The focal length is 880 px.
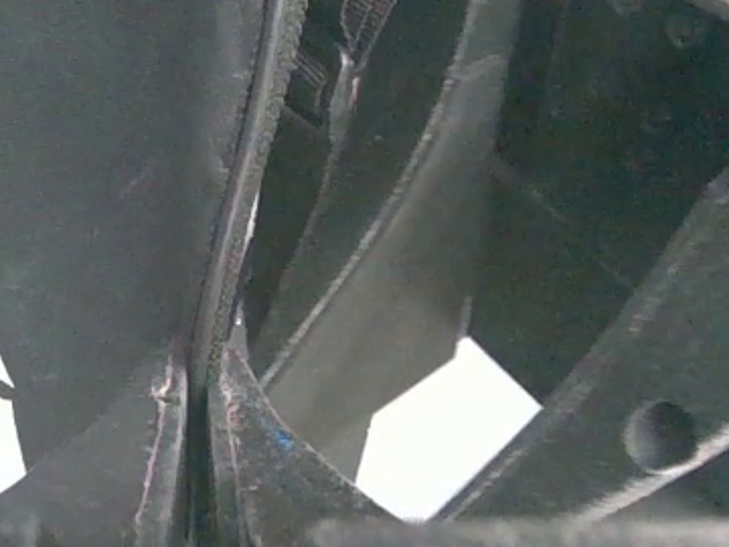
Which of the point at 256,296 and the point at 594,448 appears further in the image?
the point at 256,296

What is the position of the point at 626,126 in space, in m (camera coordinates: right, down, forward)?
(0.038, -0.022, 0.139)

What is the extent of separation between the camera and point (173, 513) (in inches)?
3.30

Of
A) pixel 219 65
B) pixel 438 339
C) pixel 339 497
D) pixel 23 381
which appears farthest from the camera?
pixel 438 339

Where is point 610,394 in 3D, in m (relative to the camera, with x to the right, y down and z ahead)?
(0.032, 0.016, 0.126)

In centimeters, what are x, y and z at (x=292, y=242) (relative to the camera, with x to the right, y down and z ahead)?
(-1.3, -0.6, 15.6)

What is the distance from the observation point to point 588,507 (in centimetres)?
12.9

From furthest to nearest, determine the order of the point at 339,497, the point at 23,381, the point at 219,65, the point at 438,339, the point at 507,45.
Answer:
the point at 438,339, the point at 23,381, the point at 507,45, the point at 219,65, the point at 339,497

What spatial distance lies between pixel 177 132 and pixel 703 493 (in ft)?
0.306

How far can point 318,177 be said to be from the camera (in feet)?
0.499

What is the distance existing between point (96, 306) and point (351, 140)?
5.2 centimetres

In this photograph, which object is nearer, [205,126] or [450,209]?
[205,126]

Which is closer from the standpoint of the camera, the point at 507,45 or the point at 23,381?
the point at 507,45

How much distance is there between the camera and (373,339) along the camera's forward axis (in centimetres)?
17.3

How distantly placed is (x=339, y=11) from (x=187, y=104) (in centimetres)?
3.0

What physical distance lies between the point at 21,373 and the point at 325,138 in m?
0.078

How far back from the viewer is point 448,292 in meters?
0.184

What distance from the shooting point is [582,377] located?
0.129 metres

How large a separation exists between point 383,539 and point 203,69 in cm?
9.4

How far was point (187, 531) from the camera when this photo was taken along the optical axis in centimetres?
10.4

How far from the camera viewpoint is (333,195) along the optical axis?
15.3cm

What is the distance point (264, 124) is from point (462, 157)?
5.2 cm

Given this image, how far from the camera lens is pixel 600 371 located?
12.7 cm
